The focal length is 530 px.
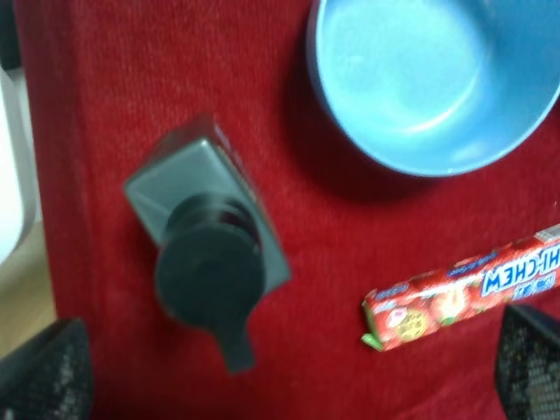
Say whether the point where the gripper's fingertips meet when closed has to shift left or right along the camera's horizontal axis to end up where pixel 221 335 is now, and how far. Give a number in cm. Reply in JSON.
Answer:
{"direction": "left", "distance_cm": 2.0}

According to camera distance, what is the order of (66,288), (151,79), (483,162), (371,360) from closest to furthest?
1. (483,162)
2. (151,79)
3. (66,288)
4. (371,360)

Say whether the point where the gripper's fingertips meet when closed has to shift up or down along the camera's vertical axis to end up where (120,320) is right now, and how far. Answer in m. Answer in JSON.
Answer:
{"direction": "down", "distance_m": 0.031}

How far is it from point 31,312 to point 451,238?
0.757 meters

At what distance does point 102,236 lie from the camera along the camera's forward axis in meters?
0.284

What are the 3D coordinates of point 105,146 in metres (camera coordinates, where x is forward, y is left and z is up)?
(0.273, 0.090, 0.032)

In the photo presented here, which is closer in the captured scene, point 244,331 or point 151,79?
point 244,331

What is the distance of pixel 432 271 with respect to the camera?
12.36 inches

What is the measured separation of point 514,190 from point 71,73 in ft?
0.816

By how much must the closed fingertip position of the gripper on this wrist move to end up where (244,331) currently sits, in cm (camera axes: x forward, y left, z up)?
(3.9, 1.4, -0.6)

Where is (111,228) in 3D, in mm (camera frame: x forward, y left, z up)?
(283, 90, -10)

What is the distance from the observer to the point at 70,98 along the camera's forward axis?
26.9 centimetres

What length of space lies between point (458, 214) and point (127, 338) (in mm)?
201

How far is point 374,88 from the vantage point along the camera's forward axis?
0.279m

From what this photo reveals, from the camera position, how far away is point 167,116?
10.75 inches

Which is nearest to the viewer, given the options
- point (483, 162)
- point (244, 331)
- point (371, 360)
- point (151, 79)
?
point (244, 331)

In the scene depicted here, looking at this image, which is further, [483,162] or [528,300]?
[528,300]

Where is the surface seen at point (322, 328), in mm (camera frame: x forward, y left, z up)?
(315, -24, -70)

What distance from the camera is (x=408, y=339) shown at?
0.305 metres

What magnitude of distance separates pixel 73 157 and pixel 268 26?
0.120 meters

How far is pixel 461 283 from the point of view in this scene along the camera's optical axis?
0.299 metres

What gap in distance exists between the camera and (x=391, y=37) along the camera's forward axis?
0.902ft

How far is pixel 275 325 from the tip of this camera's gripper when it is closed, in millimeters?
194

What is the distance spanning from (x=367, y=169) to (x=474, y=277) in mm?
86

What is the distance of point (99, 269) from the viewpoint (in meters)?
0.289

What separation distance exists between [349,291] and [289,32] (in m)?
0.148

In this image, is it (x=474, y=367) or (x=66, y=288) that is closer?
(x=66, y=288)
